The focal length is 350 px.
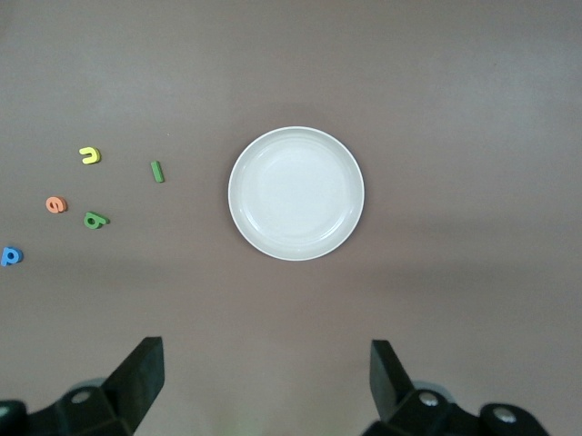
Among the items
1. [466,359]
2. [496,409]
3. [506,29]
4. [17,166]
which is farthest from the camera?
[466,359]

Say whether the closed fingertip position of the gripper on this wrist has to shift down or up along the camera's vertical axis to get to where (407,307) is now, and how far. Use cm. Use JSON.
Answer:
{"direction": "down", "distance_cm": 8.4}

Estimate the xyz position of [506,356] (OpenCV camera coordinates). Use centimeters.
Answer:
(36.2, 23.3, 59.1)

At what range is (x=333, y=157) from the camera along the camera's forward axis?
0.52 m

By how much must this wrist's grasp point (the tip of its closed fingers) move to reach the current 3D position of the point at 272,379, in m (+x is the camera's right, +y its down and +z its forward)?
(-0.026, 0.218, 0.444)

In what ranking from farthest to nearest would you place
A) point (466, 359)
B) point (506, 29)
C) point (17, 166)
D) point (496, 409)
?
point (466, 359) > point (17, 166) > point (506, 29) > point (496, 409)

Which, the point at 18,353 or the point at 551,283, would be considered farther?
the point at 18,353

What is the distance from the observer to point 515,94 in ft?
1.65

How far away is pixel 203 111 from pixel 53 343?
0.48 m

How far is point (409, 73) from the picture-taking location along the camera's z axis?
499 millimetres

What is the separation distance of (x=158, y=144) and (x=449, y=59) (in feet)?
1.44

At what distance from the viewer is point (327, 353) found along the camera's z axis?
0.59 metres

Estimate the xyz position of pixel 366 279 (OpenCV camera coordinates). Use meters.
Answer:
(0.118, 0.096, 0.565)

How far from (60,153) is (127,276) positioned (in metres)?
0.22

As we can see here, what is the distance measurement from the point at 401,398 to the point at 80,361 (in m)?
0.67

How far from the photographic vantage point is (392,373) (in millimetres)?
119

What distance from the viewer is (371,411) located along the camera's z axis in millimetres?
619

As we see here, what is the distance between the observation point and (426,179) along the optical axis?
53.0 centimetres

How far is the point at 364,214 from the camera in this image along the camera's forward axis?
544mm

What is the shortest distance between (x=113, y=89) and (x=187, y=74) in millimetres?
113

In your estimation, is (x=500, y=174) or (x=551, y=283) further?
(x=551, y=283)

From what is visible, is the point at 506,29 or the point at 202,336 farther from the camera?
the point at 202,336

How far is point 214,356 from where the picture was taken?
0.60 meters

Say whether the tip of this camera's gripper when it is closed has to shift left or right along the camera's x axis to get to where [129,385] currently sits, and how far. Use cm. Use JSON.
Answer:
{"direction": "left", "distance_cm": 4.4}

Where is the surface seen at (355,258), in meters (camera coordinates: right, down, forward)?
(0.098, 0.062, 0.558)

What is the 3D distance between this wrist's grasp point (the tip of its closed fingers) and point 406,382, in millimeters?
69

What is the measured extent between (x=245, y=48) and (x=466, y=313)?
1.763 ft
